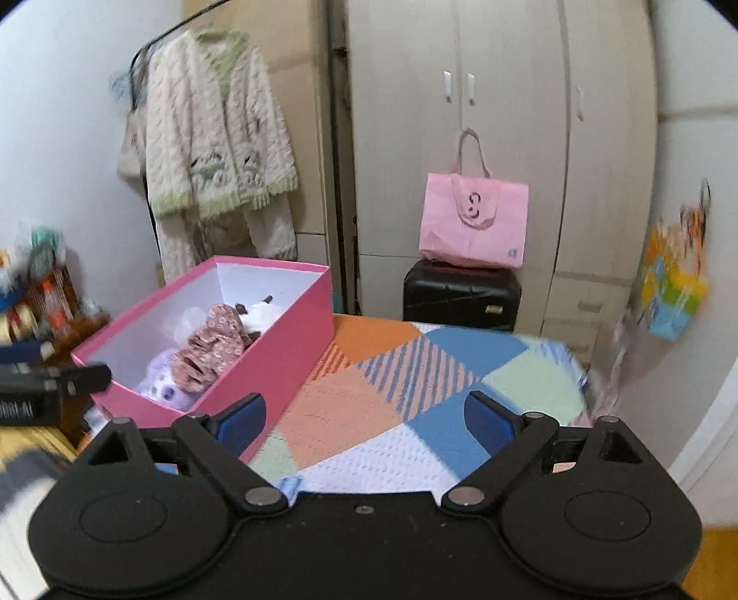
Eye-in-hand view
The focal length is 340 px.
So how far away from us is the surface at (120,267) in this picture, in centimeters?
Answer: Roughly 125.1 cm.
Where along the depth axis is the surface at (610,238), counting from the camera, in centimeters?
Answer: Depth: 90.9 cm.
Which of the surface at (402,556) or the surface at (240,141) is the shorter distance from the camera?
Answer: Looks like the surface at (402,556).
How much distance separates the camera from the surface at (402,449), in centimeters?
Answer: The surface at (402,449) sits about 32.3 cm away.
